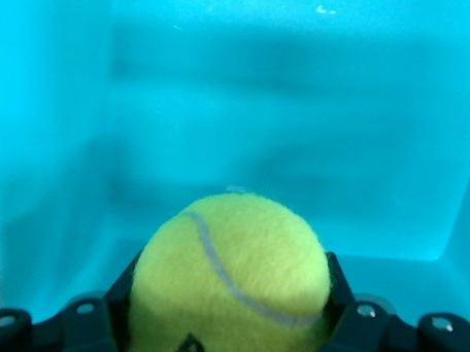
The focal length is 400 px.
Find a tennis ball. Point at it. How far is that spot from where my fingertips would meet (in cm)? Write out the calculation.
Where the fingertips would meet: at (240, 270), depth ≈ 16.4 cm
Tennis ball: at (230, 290), depth ≈ 11.0 cm
Ahead = object depth - fingertip depth = 11.0 - 16.4 = -5.4 cm
Right of the fingertips ≈ 0.1 cm
Down from the fingertips ≈ -1.4 cm
Total distance = sqrt(ahead^2 + right^2 + down^2) = sqrt((-5.4)^2 + 0.1^2 + (-1.4)^2) = 5.6 cm
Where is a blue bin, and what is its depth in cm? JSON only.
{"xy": [354, 50], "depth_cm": 22.3}
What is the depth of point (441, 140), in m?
0.25
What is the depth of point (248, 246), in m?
0.12
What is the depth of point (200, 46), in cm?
21.4
